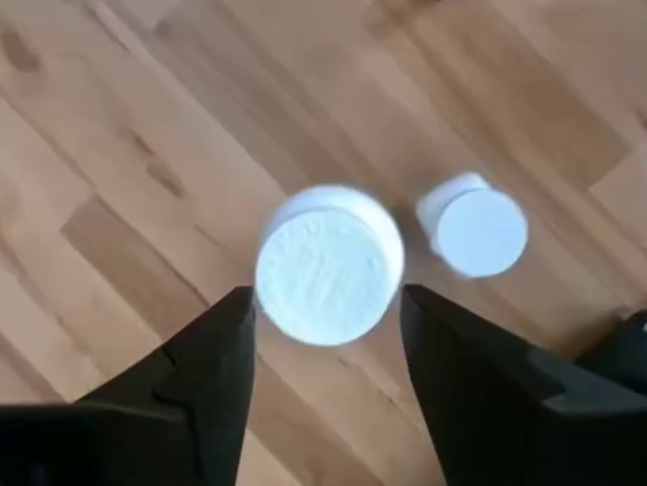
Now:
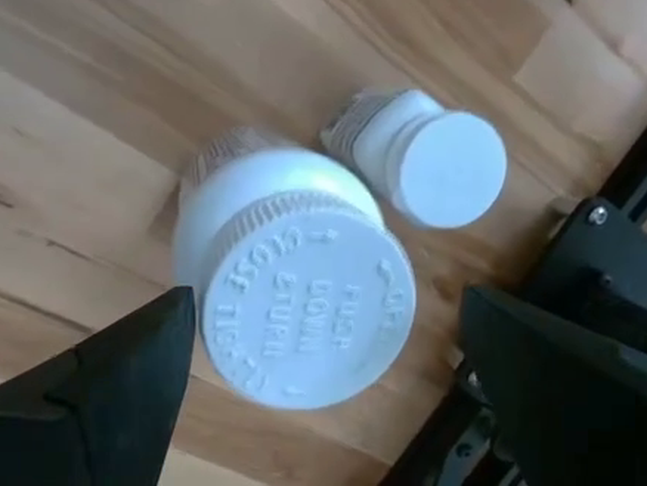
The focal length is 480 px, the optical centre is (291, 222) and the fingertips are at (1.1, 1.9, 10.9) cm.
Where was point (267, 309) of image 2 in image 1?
[295, 266]
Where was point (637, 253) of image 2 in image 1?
out of view
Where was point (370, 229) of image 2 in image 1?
[369, 236]
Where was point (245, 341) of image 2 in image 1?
[278, 282]
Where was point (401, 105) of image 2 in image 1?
[458, 182]
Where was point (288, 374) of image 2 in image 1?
[300, 311]
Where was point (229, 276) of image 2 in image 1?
[277, 240]
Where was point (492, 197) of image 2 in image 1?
[512, 260]
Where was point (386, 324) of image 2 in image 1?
[368, 300]
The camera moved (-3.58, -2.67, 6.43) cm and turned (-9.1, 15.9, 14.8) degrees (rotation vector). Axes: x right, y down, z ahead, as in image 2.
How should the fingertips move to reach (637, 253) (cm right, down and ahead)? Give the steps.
Match in image 1: out of view, so can't triangulate
Depth ≈ 26.2 cm
Right of the camera ≈ 19.1 cm
Down from the camera ≈ 1.7 cm
From the fingertips = (right, down, depth) - fingertips = (19.1, 1.7, 26.2) - (1.1, 1.9, 10.9) = (18.0, -0.2, 15.3) cm
If I closed now, would that point be between the fingertips? no
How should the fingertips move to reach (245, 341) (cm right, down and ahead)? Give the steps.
Match in image 1: (278, 282)
Lens distortion: small
Without the rotation = (278, 282) rotated by (9.1, -15.9, -14.8) degrees = (149, 226)
Shift in y = 226 - 341 = -115 px
Pixels from centre = 226 - 222 = 4 px
Depth = (focal length · move down - pixels from centre · move ahead) / shift = (480 · (-2.67) - 4 · 6.43) / (-115) = (-1281.6 - 25.72) / (-115) = -1307.32 / (-115) = 11.4 cm
Right of the camera = (x - centre x) · depth / focal length = (245 - 291) · 11.4 / 480 = -1.1 cm
Down from the camera = (y - centre y) · depth / focal length = (341 - 222) · 11.4 / 480 = 2.8 cm
From the fingertips = (right, down, depth) - fingertips = (-1.1, 2.8, 11.4) - (1.1, 1.9, 10.9) = (-2.2, 0.9, 0.5) cm
If I closed now, would that point be between the fingertips? maybe
